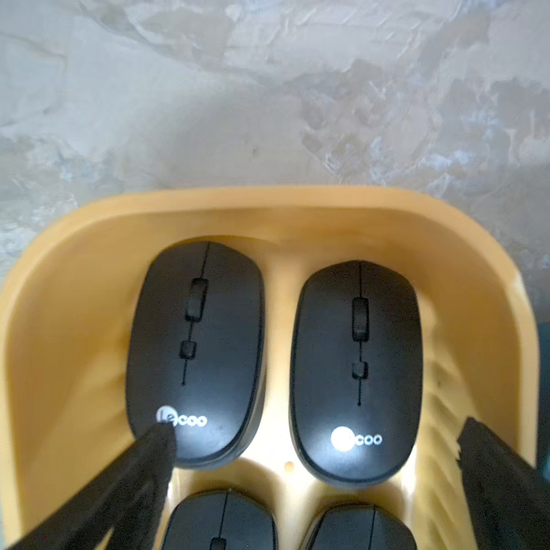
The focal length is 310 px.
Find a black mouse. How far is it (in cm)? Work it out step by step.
Location: (357, 354)
Edge pixels: (290, 374), (422, 374)
Apparent span = 422 - 290 = 132 px
Physical span ≈ 5.4 cm
Depth = focal length × physical span / apparent span = 310 × 5.4 / 132 = 12.7 cm
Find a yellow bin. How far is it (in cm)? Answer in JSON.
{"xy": [89, 319], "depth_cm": 12.5}
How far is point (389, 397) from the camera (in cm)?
12.6
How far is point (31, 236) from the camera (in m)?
0.157
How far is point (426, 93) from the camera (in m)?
0.151
